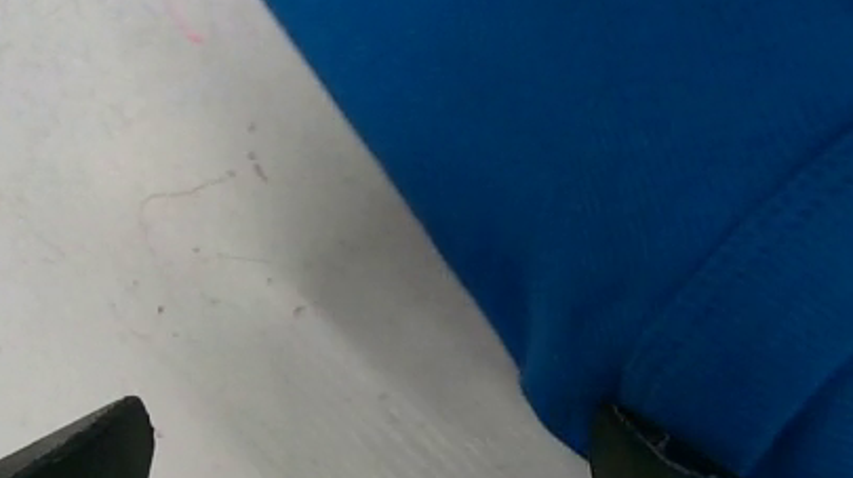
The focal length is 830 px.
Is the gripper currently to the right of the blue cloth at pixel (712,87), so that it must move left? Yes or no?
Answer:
no
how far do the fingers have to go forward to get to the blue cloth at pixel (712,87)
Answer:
1.2 inches
